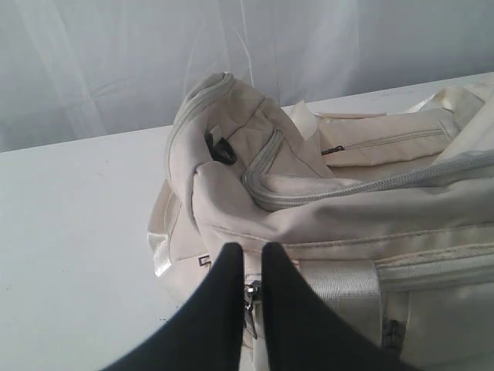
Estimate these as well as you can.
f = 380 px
If a laser pointer's dot moved from the dark zipper slider seen at (x=336, y=148) to the grey zipper slider seen at (x=252, y=289) on a screen displaying this picture, would it travel left or right?
=> left
From the camera's view, which side of the dark zipper slider seen at (x=336, y=148) should you push, right or left, to slide it away from the grey zipper slider seen at (x=252, y=289)?
=> left
If the image is read out row by row starting from the top, is the dark zipper slider seen at (x=336, y=148) reached before the grey zipper slider seen at (x=252, y=289)?
=> yes
